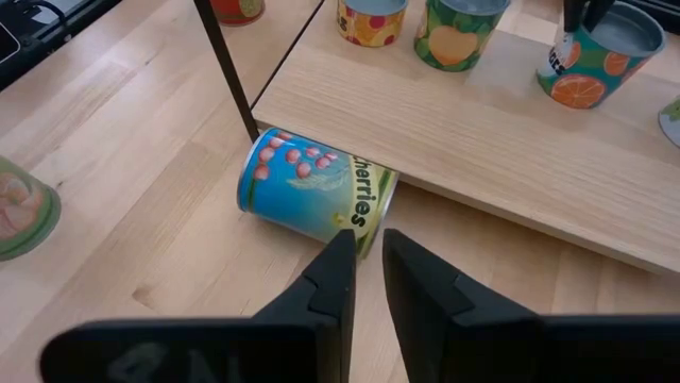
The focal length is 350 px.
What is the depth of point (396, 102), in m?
0.29
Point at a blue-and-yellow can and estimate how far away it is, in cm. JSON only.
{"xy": [312, 192], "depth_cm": 22.5}
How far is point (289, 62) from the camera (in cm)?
30.1
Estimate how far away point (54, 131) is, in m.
0.31
